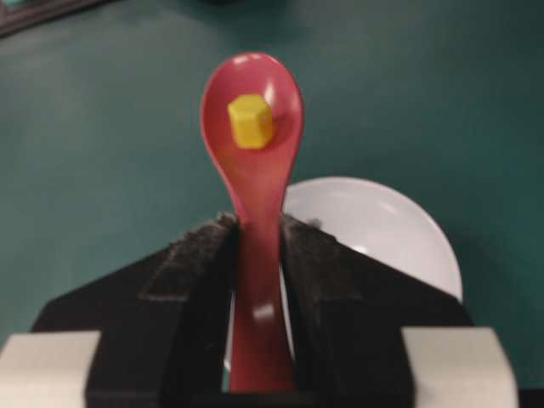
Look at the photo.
Which of these is closer to the viewer: the spot at pixel 505,195 or the spot at pixel 257,270? Tell me briefly.
Looks like the spot at pixel 257,270.

At which pixel can you see a bowl, and how far away, in centimeters?
375,230, 38 centimeters

